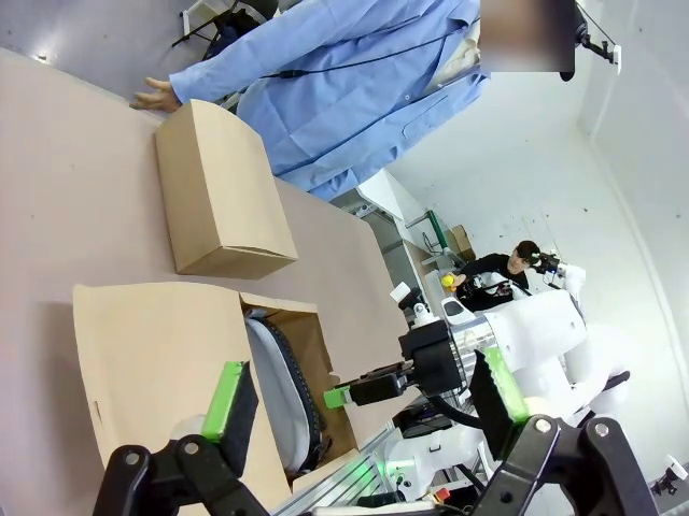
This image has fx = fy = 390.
> From this vantage point, how far off is pixel [32, 397]? A rough figure will do. Don't use digits.
twenty-five centimetres
> Out of pixel [34, 173] and pixel [624, 112], which is closer in?
pixel [34, 173]
> Find the depth of pixel [289, 329]. A rough figure will do. Don't use digits.
sixty-two centimetres
